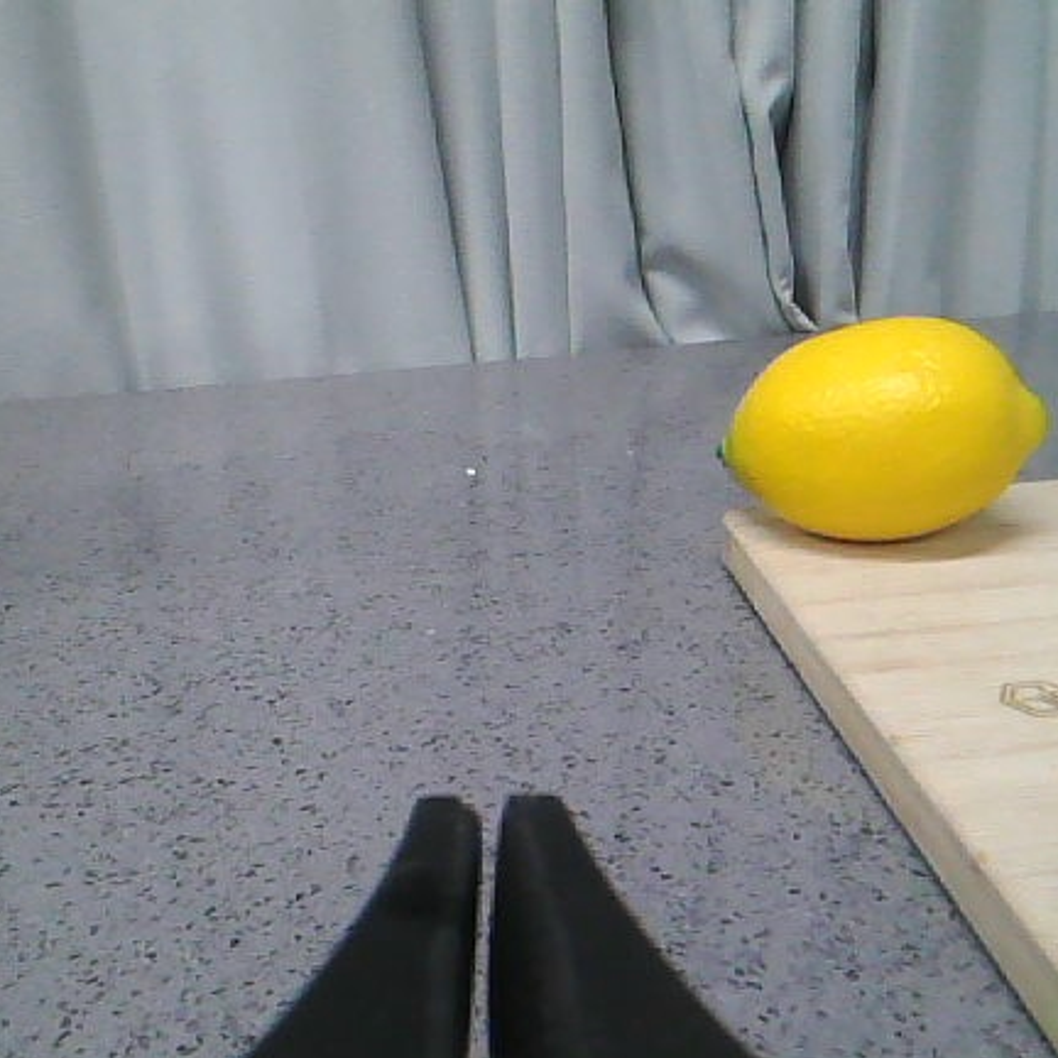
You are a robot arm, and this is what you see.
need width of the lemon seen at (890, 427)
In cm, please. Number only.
7.5

